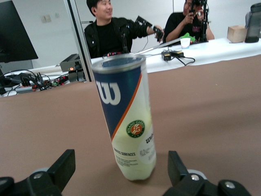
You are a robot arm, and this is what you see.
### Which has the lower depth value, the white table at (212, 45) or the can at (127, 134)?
the can

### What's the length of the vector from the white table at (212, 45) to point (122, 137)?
1237 millimeters

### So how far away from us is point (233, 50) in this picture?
977 millimeters

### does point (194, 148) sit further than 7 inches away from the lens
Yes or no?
yes

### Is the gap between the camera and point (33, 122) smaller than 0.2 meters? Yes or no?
no

